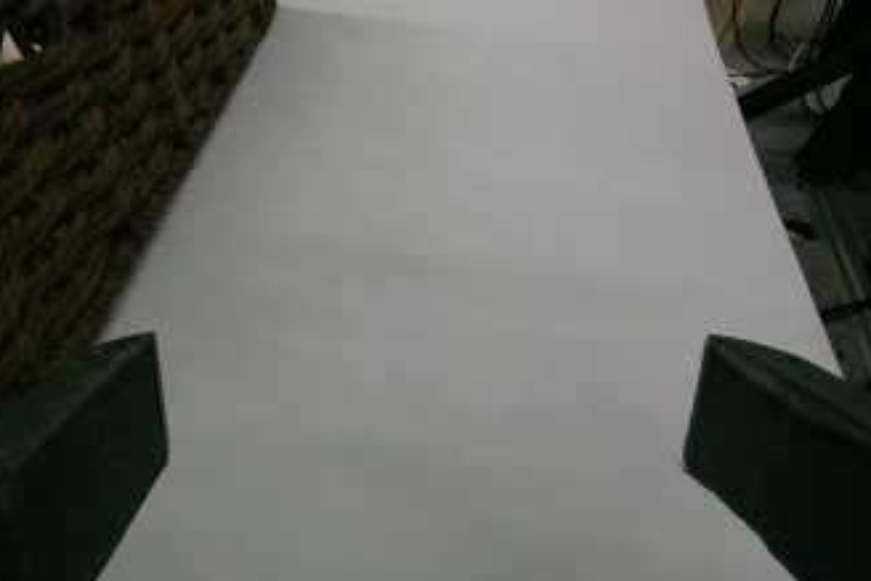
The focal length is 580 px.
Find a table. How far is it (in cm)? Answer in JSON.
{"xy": [450, 266], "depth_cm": 17.7}
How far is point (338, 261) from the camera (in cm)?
17.7
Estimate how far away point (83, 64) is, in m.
0.135
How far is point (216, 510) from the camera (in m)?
0.131
